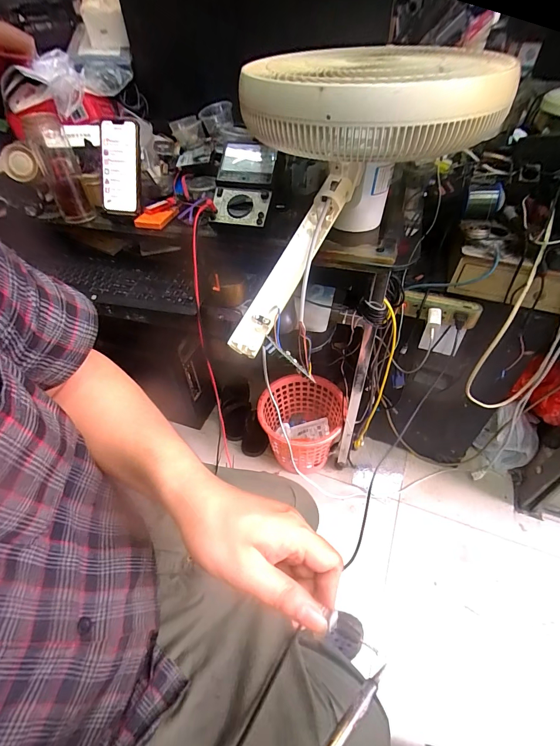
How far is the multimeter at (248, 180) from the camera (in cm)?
62.3
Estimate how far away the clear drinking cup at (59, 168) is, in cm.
67.3
